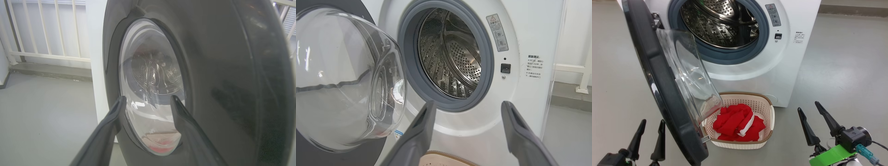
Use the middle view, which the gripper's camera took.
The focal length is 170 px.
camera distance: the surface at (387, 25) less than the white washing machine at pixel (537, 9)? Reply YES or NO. NO
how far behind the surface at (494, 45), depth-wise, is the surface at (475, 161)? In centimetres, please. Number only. 14.9
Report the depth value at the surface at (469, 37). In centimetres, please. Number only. 72.5
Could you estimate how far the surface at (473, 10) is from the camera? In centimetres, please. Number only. 35.8
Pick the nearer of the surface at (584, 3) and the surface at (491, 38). surface at (491, 38)
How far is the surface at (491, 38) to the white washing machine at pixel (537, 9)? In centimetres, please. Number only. 11.0
